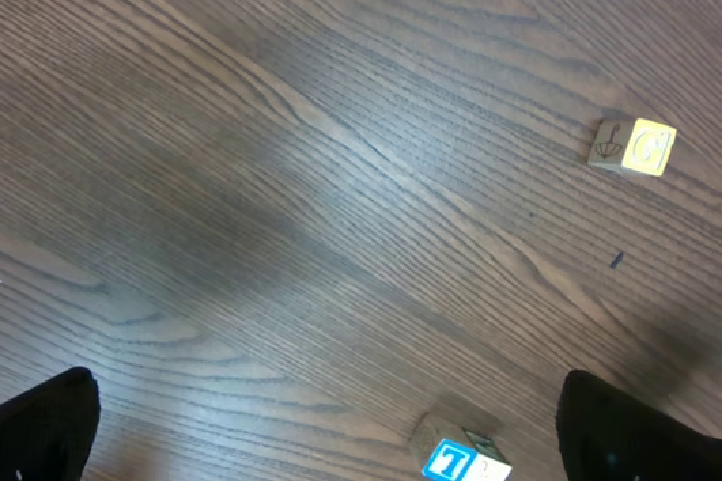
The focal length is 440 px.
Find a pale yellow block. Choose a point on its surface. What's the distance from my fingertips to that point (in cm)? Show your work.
Where the fingertips would meet: at (319, 394), depth ≈ 9.5 cm
Pale yellow block: at (634, 146), depth ≈ 26.7 cm
Forward = object depth - fingertip depth = 26.7 - 9.5 = 17.2 cm
Right of the fingertips ≈ 19.1 cm
Down from the fingertips ≈ -9.0 cm
Total distance = sqrt(forward^2 + right^2 + down^2) = sqrt(17.2^2 + 19.1^2 + (-9.0)^2) = 27.2 cm
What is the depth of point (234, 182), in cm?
27.1
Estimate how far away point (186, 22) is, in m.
0.250
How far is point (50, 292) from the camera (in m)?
0.270
